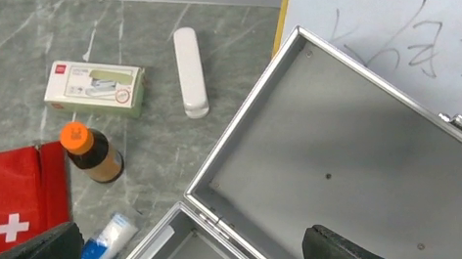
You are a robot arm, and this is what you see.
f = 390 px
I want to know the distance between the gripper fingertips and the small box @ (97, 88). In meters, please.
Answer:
0.353 m.
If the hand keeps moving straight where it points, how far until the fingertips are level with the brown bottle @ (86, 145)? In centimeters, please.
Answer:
18.5 cm.
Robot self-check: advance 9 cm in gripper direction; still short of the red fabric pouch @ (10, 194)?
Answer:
Yes.
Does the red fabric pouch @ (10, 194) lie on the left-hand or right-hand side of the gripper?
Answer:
Left.
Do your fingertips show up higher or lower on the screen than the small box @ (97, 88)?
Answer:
Lower.
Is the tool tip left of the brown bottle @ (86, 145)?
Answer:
No.
